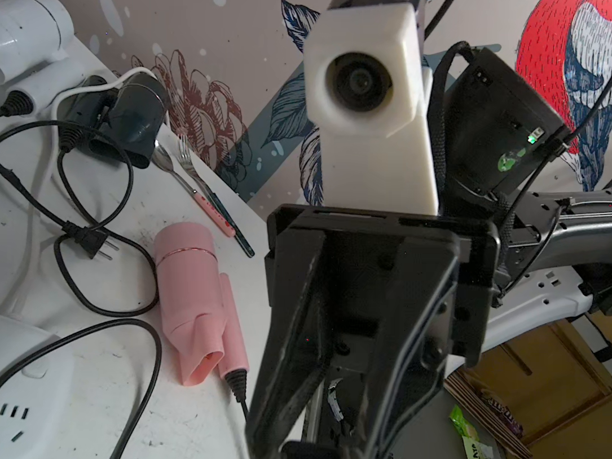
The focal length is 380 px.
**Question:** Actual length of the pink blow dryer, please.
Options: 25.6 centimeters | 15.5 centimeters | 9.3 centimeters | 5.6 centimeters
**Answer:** 15.5 centimeters

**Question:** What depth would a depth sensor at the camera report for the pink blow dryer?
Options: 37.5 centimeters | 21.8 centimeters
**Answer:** 37.5 centimeters

